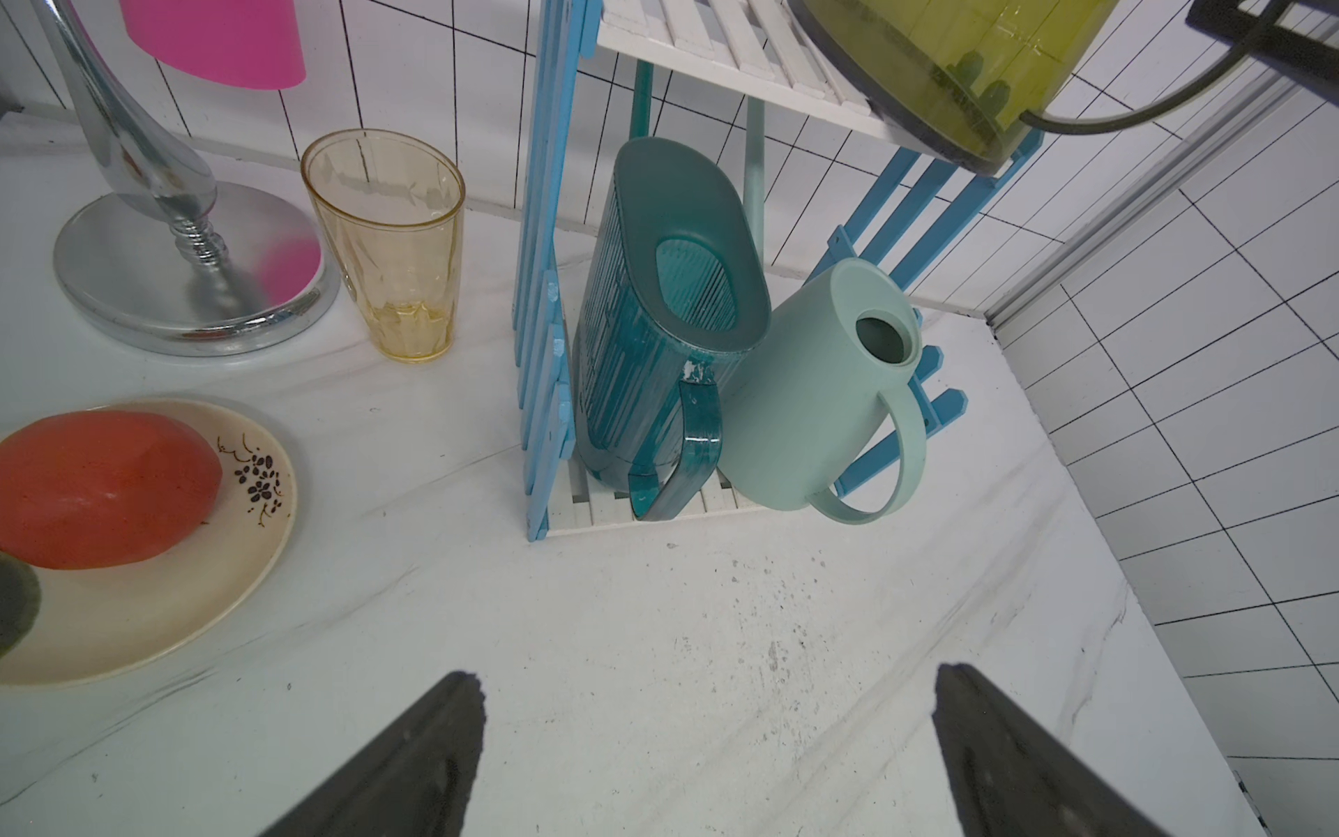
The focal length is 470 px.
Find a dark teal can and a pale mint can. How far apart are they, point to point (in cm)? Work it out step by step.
Dark teal can: at (653, 326), depth ≈ 23.1 cm
Pale mint can: at (811, 406), depth ≈ 33.2 cm
Offset in the image plane ≈ 11.0 cm
Depth offset = 33.2 - 23.1 = 10.1 cm
Straight-line distance = sqrt(offset in the image plane^2 + depth offset^2) = sqrt(11.0^2 + 10.1^2) = 14.9 cm
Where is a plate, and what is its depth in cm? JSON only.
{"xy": [144, 579], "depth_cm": 25.6}
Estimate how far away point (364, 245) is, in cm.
27.8
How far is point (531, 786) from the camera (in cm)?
28.1
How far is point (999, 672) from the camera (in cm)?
45.5
